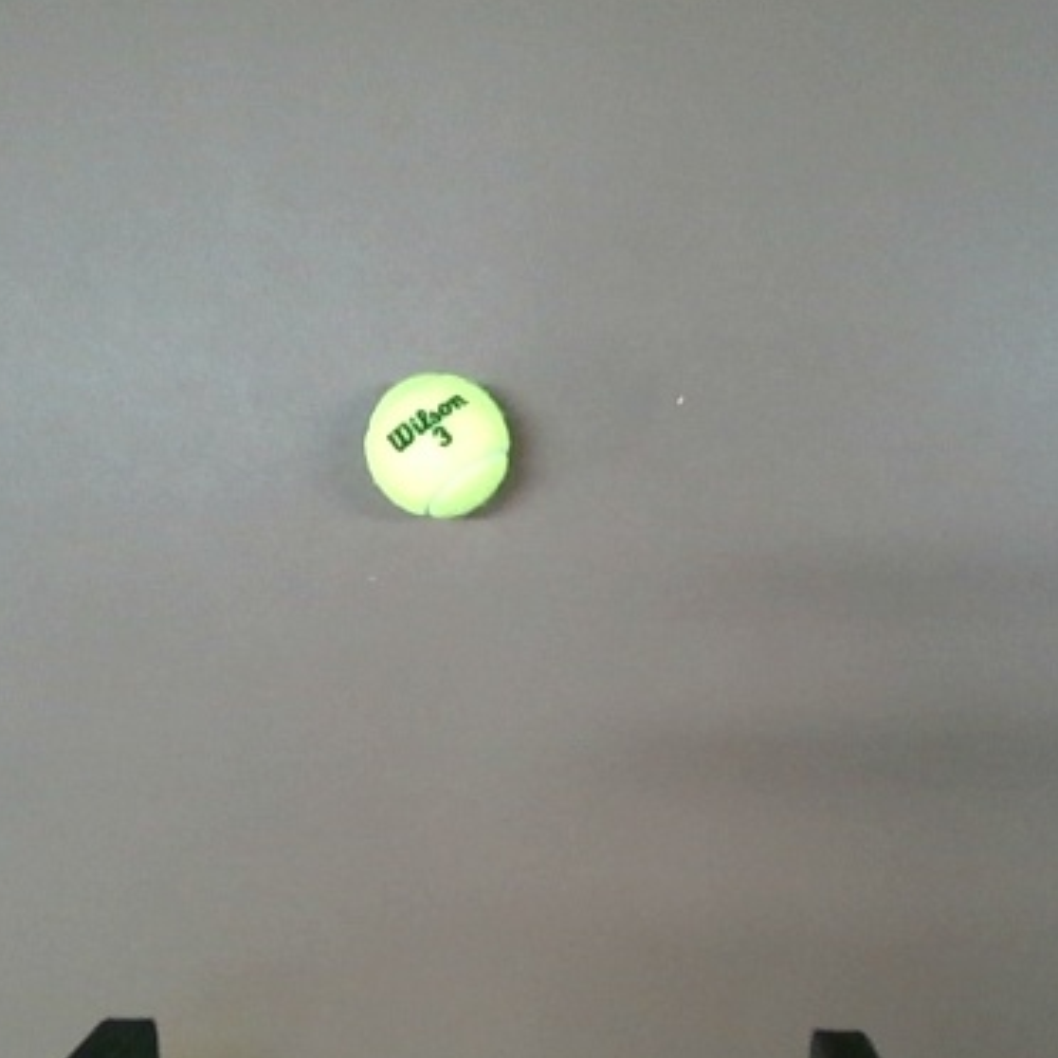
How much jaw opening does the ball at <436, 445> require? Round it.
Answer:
Approx. 7 cm
